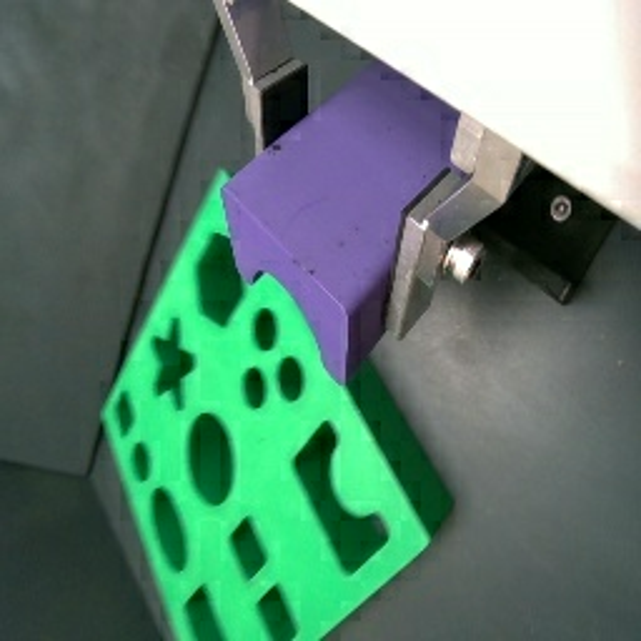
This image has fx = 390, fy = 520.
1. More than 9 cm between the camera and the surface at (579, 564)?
yep
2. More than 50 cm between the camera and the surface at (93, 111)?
nope
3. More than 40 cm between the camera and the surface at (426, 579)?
nope
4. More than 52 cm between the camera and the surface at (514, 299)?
nope
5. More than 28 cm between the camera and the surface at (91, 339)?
yep
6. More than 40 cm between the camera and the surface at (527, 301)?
nope
